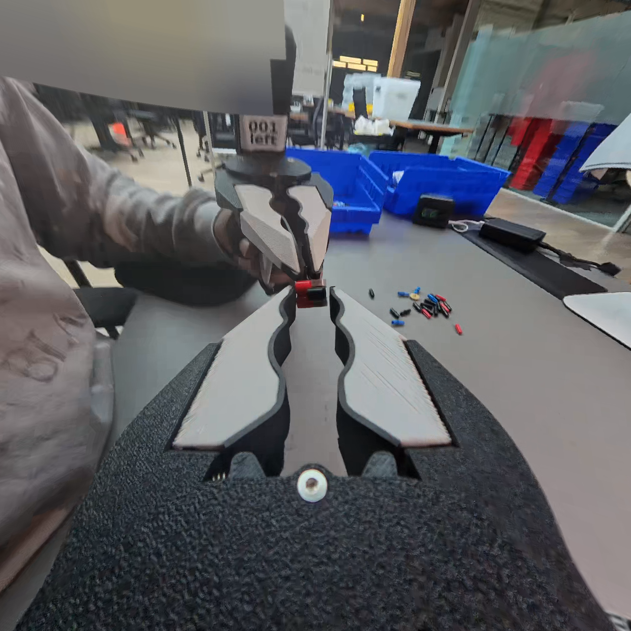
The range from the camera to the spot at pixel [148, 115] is 4.10 metres.
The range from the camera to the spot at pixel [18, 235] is 0.20 metres.
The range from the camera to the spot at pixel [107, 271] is 1.49 metres.
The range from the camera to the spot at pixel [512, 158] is 4.25 metres.
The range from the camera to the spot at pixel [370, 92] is 4.37 metres.
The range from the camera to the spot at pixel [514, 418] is 0.23 metres.
